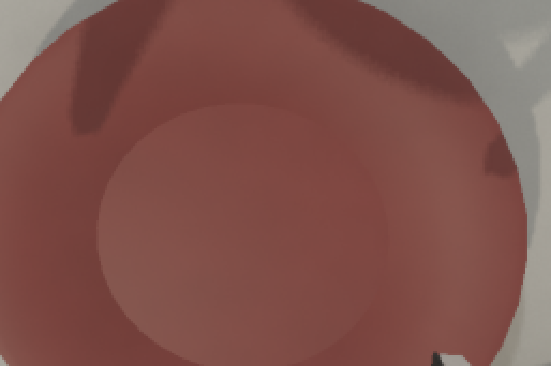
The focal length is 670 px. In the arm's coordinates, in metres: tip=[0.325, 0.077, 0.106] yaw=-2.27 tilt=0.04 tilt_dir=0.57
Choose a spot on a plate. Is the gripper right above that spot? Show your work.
Plate: at (243, 232)
Where the gripper would land: (213, 245)
Error right in the image ≈ 0.008 m
Error up in the image ≈ 0.004 m
Image right, in the arm's axes = (cos(yaw), sin(yaw)) = (cos(-2.27), sin(-2.27)) = (-0.644, -0.765)
Image up, in the arm's axes = (-sin(yaw), cos(yaw)) = (0.765, -0.644)
Move = error right · image right + error up · image up = 0.008 · (-0.644, -0.765) + 0.004 · (0.765, -0.644) = (-0.002, -0.009) m
Target = tip + move = (0.325, 0.077) + (-0.002, -0.009) = (0.323, 0.068) m
Length of the move = √((-0.002)² + (-0.009)²) = 0.009 m
Lined up (within 0.02 m)? 0.009 < 0.02, so yes
